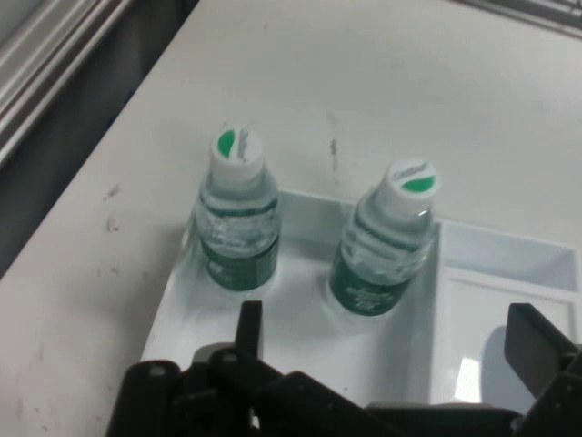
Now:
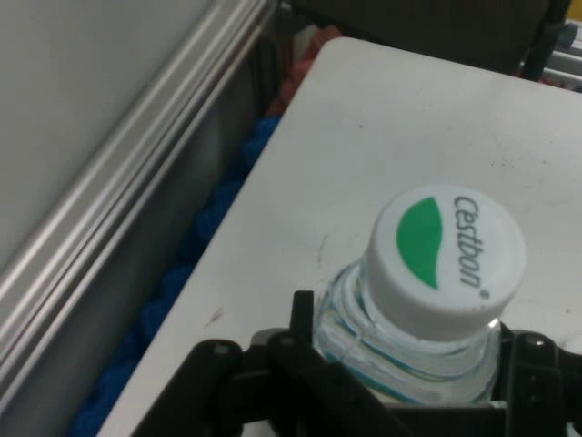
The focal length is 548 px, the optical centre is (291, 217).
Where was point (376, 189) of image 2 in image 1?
[271, 75]
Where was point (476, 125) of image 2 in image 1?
[371, 20]
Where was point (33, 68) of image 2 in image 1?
out of view
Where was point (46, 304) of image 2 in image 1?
out of view
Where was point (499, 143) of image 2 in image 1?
[390, 38]
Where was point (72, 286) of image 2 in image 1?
out of view
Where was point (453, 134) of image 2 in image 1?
[348, 27]
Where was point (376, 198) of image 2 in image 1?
[271, 82]
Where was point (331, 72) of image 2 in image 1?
out of view
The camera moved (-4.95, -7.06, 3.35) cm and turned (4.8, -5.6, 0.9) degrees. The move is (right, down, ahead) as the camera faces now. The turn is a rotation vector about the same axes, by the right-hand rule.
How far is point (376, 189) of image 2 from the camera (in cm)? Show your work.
Same point in image 1: (271, 75)
Lens distortion: small
Corrected for the turn = (271, 75) rotated by (-4.8, 5.6, -0.9) degrees = (323, 123)
Parallax in y = 123 - 189 = -66 px
Pixels from centre = 123 - 217 = -94 px
Depth = (focal length * move down - pixels from centre * move ahead) / parallax = (548 * (-7.06) - (-94) * 3.35) / (-66) = (-3868.88 - (-314.9)) / (-66) = -3553.98 / (-66) = 53.8 cm
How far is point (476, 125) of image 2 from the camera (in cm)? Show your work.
Same point in image 1: (371, 20)
Lens distortion: small
Corrected for the turn = (371, 20) rotated by (-4.8, 5.6, -0.9) degrees = (421, 66)
Parallax in y = 66 - 125 = -59 px
Pixels from centre = 66 - 217 = -151 px
Depth = (focal length * move down - pixels from centre * move ahead) / parallax = (548 * (-7.06) - (-151) * 3.35) / (-59) = (-3868.88 - (-505.85)) / (-59) = -3363.03 / (-59) = 57.0 cm
